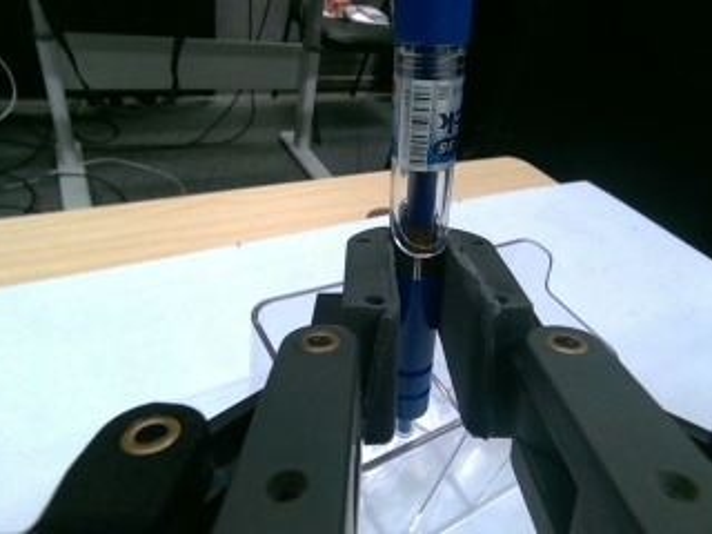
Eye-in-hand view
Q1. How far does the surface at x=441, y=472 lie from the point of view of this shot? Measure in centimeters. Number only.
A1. 15.1

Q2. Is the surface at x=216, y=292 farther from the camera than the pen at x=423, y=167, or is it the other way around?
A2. surface at x=216, y=292

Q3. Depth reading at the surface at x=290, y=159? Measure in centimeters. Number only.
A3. 180.7

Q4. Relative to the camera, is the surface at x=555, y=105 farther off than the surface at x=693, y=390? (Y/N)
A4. Y

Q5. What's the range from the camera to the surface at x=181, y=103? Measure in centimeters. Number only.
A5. 199.8

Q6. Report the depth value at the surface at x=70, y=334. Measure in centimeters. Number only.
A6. 25.5

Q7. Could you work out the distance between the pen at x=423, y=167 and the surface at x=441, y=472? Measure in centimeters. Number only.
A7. 10.9

